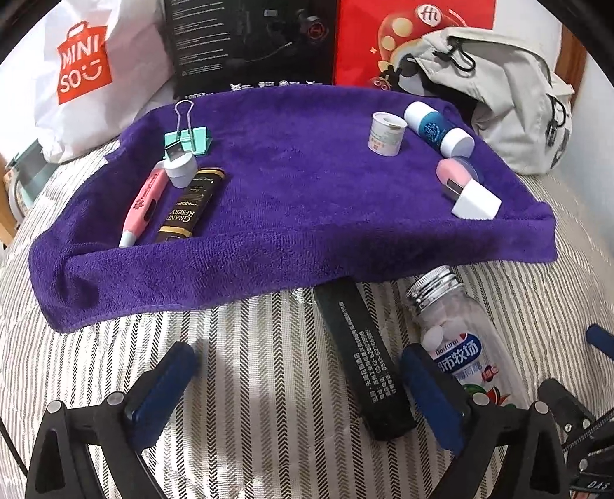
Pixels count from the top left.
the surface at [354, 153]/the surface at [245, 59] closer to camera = surface at [354, 153]
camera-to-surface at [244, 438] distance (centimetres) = 8.3
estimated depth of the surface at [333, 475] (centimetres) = 7.3
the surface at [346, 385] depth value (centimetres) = 9.9
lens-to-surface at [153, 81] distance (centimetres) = 22.8
